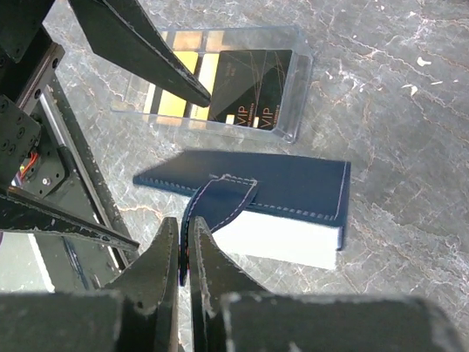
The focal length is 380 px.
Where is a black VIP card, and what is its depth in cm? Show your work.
Position in the image: (251, 70)
Endpoints: (243, 125), (256, 49)
Size in pixels = √((256 - 243)² + (125 - 49)²) = 77 px
Actual size ≈ 7.9 cm
Distance from the camera = focal length · actual size / size in pixels = 380 · 7.9 / 77 = 39.0 cm
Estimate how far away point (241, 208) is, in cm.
16.2
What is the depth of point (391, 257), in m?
0.32
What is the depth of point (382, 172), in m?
0.33
